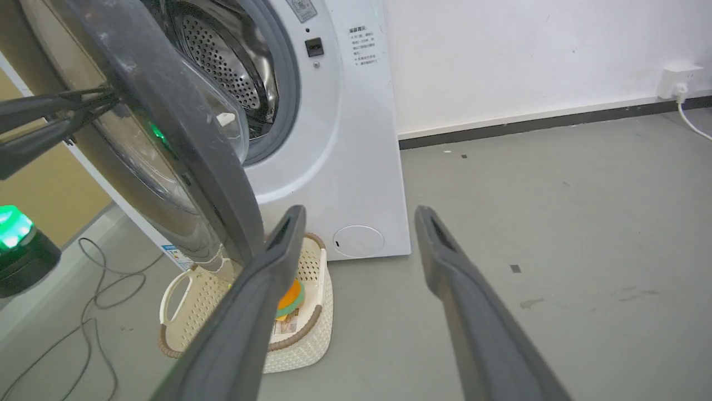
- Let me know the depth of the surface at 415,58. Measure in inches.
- The depth is 32.8 in.
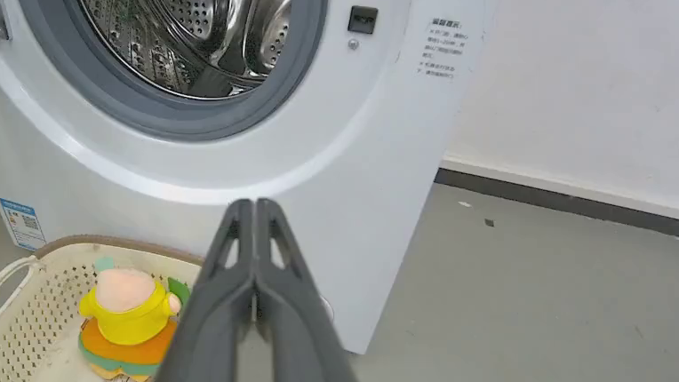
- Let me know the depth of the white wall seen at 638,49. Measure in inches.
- The depth is 33.5 in.
